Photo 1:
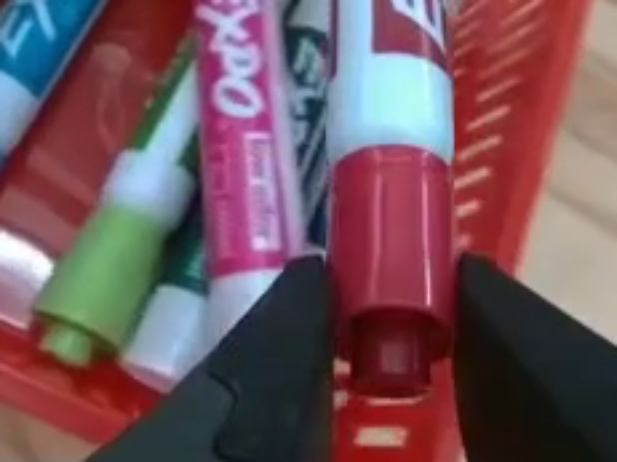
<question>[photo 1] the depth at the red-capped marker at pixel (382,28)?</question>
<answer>Approximately 11.4 cm.</answer>
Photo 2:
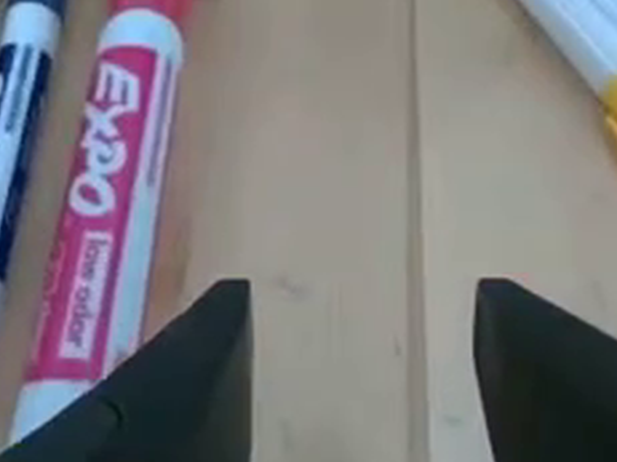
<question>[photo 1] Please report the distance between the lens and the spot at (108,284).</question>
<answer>Approximately 15.8 cm.</answer>
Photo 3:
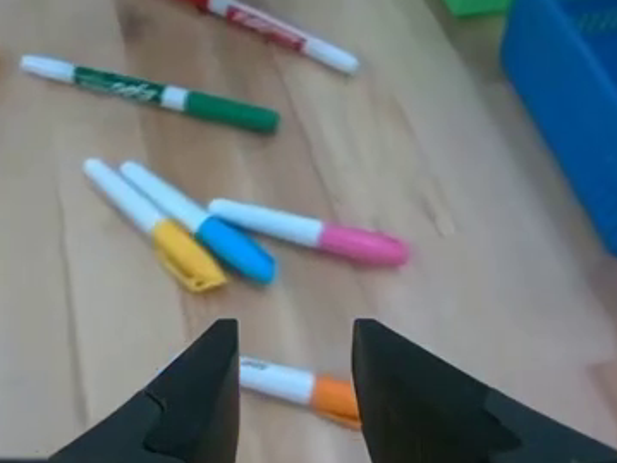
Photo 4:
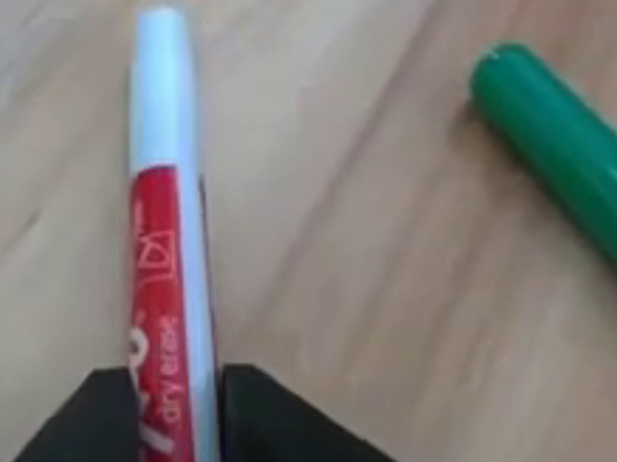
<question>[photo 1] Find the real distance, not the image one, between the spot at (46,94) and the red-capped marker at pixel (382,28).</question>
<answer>Approximately 8.4 cm.</answer>
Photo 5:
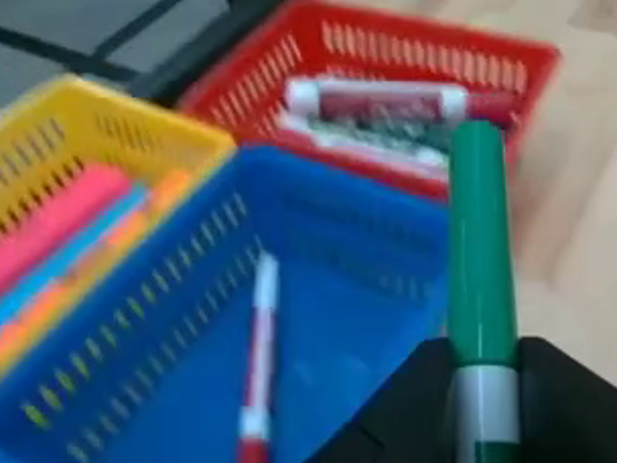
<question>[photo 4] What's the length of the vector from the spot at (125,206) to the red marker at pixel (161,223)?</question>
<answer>Approximately 1.2 cm.</answer>
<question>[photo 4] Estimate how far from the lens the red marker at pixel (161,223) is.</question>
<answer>Approximately 11.6 cm.</answer>
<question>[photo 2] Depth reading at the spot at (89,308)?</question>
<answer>Approximately 13.6 cm.</answer>
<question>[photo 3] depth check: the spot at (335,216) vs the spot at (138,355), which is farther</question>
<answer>The spot at (335,216).</answer>
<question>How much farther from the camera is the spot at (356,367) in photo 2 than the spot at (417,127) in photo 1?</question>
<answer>4.5 cm.</answer>
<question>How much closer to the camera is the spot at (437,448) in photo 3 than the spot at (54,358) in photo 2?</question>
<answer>6.1 cm.</answer>
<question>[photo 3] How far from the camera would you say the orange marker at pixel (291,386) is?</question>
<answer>Approximately 20.9 cm.</answer>
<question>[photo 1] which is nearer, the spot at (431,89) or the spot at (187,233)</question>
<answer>The spot at (431,89).</answer>
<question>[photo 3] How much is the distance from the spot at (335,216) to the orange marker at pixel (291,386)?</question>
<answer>Approximately 8.4 cm.</answer>
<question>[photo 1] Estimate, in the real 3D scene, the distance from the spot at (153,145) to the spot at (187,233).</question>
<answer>Approximately 1.8 cm.</answer>
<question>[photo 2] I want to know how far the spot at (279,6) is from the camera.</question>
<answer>Approximately 18.9 cm.</answer>
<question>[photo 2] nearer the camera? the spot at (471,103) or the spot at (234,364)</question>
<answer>The spot at (234,364).</answer>
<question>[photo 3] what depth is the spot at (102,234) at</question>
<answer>Approximately 24.0 cm.</answer>
